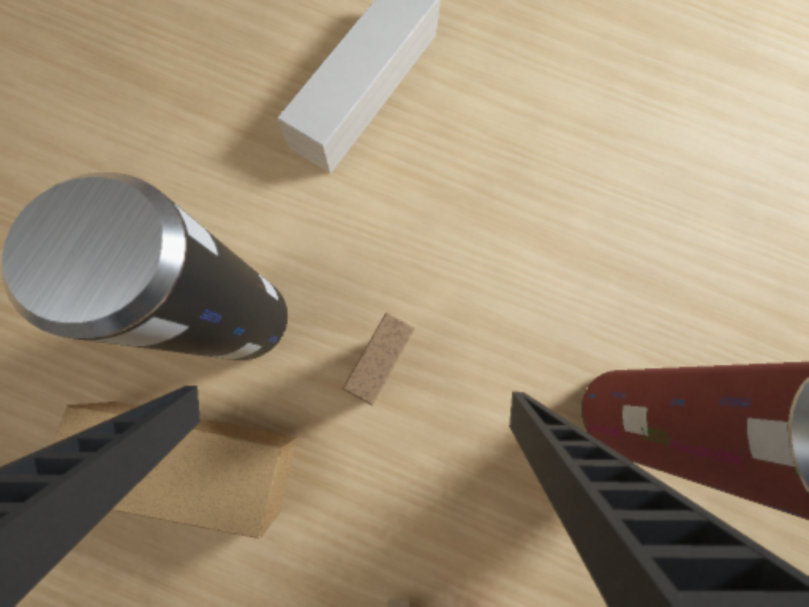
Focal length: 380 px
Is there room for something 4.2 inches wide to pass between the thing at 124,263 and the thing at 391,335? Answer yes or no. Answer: no
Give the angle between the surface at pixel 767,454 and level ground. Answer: 90°
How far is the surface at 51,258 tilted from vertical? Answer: 90°
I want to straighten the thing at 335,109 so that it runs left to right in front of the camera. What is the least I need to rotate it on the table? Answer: 57°
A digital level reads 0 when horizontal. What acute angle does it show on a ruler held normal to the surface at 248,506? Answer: 90°
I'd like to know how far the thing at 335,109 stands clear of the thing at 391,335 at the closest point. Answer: 4.7 inches
